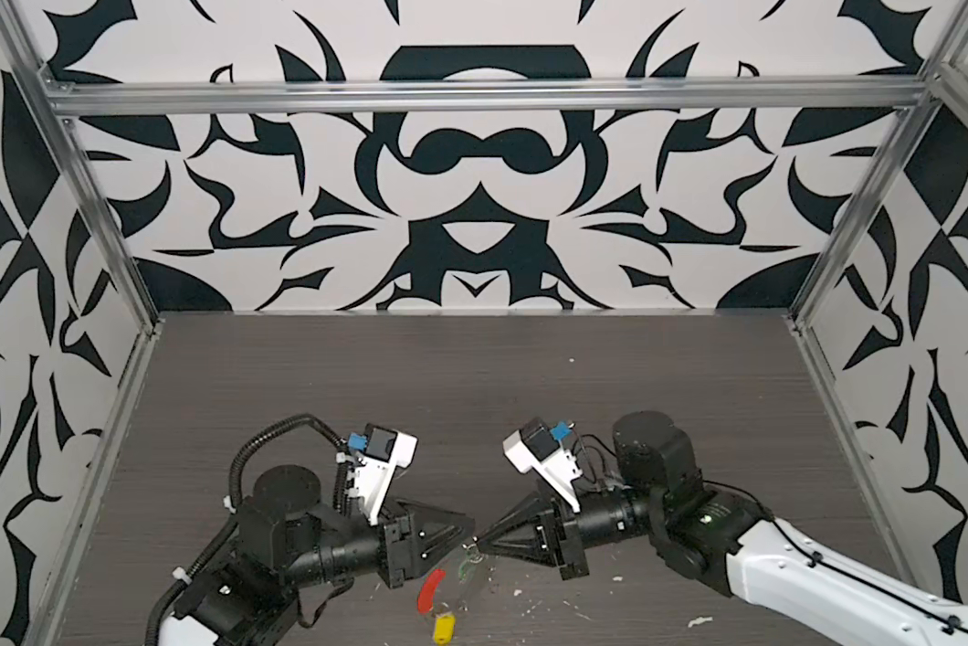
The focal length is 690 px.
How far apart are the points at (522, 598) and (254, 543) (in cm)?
44.7
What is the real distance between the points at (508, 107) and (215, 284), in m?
0.596
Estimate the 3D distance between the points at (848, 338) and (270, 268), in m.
0.967
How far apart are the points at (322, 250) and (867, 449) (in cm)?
94.4
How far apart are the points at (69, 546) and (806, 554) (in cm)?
95.2
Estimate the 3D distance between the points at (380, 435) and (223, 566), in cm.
18.0
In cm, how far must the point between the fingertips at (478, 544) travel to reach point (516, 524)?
4.9
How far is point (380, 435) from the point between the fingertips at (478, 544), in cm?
15.6
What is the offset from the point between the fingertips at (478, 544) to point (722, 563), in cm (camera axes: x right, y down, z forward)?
20.0, -1.1, -11.9
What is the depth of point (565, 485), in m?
0.679
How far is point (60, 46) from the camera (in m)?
0.910
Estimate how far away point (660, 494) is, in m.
0.620
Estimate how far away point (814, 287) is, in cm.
120.1
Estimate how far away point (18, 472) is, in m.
0.921
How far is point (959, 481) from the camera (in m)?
0.903
